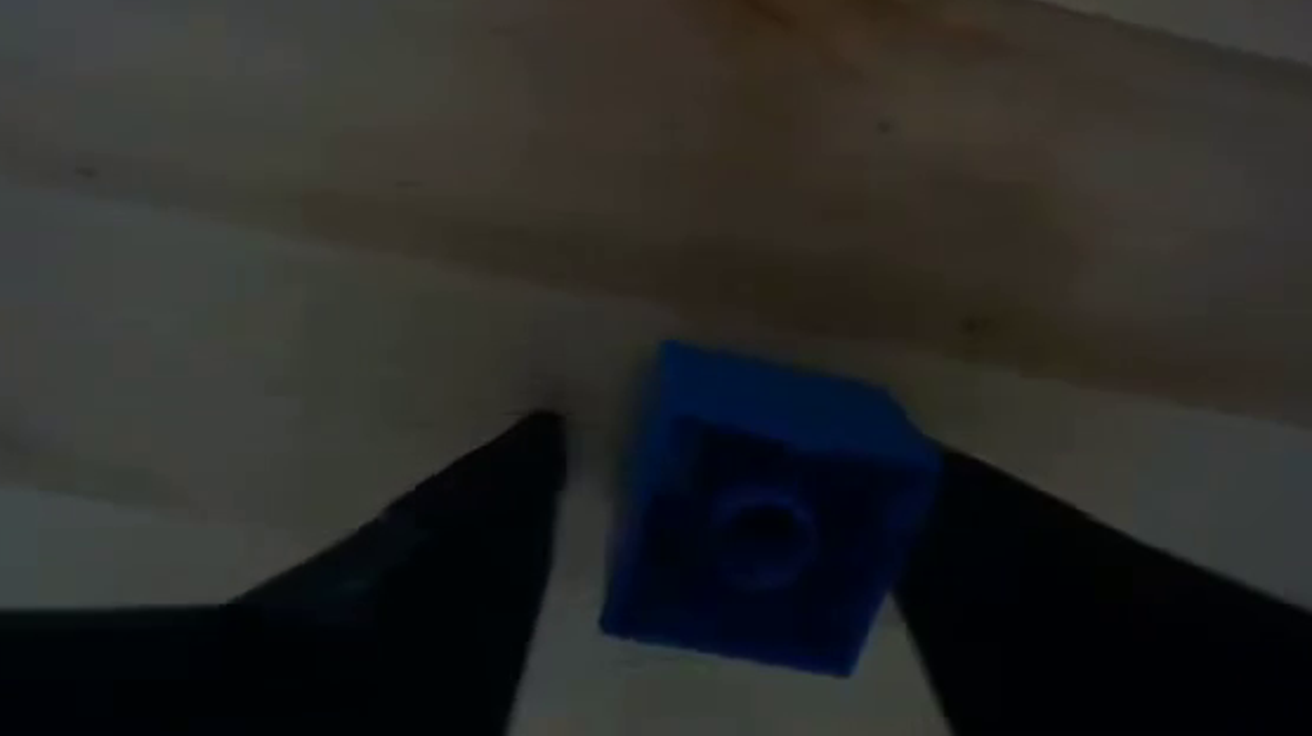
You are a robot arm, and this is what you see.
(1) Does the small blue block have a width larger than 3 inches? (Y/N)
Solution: N
